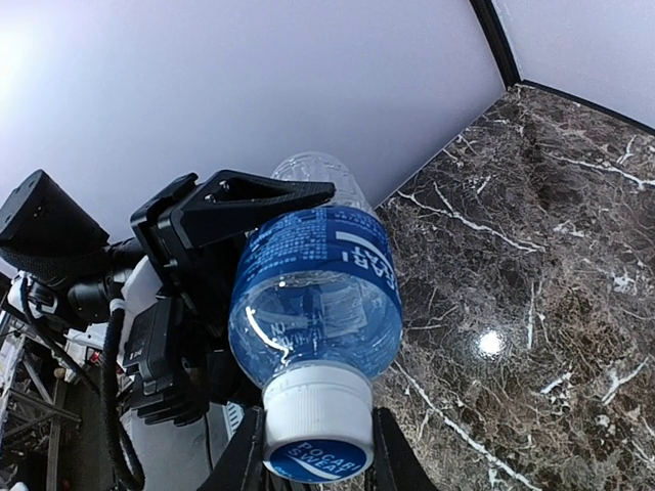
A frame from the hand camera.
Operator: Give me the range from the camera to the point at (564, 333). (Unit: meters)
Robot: 0.320
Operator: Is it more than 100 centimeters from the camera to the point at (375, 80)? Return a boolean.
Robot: False
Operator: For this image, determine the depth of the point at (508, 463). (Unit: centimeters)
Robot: 28.2
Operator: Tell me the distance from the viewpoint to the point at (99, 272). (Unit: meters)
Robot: 0.201
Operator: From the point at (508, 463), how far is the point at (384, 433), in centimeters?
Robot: 33.0
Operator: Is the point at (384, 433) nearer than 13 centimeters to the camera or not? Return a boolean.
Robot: True
